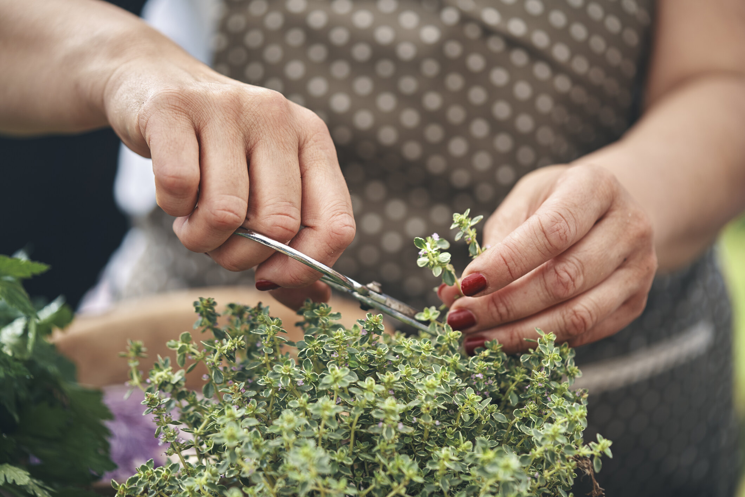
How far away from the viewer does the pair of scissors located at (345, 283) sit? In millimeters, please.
243 millimeters
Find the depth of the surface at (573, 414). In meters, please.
0.196 meters
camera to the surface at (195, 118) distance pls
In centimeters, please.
22.5 centimeters
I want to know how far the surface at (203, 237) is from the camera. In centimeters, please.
22.7 centimeters
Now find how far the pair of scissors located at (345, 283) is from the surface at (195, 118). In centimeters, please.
9.0 centimeters
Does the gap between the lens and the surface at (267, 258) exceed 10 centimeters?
Yes
